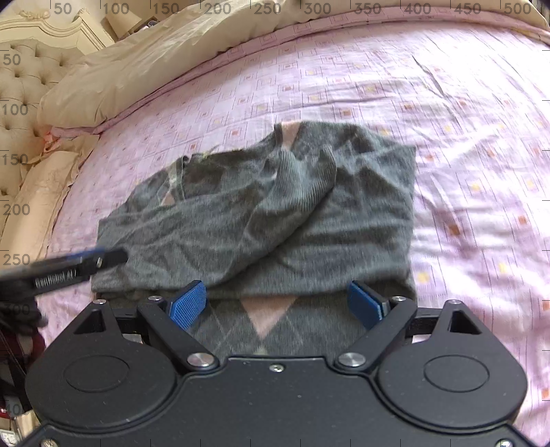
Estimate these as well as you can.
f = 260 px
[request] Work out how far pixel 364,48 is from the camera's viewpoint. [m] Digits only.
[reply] 0.360
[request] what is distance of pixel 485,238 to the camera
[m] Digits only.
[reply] 0.176
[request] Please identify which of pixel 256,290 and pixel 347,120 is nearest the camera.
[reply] pixel 256,290
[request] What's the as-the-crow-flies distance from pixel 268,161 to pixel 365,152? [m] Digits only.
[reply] 0.111
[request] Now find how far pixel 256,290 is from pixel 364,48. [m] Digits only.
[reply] 0.435
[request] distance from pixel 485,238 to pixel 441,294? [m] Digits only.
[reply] 0.069
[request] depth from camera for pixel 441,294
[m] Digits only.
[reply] 0.175
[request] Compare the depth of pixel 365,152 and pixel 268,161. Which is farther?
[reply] pixel 268,161
